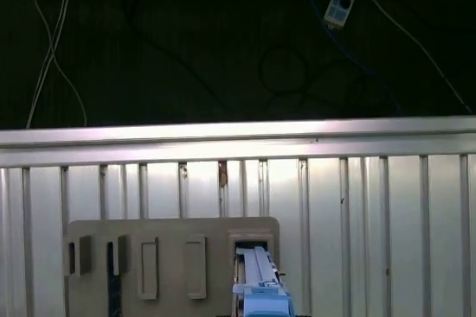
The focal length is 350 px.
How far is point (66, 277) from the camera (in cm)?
34.2
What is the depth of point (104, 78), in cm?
117.4
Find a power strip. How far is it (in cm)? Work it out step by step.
Pixel: (338, 5)
Opposite edges: (330, 3), (350, 11)
Size in the image = √((350 − 330)² + (11 − 3)²) = 22 px
Real size ≈ 7.2 cm
Depth = focal length × real size / size in the image = 350 × 7.2 / 22 = 114.5 cm
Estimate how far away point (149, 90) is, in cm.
117.1
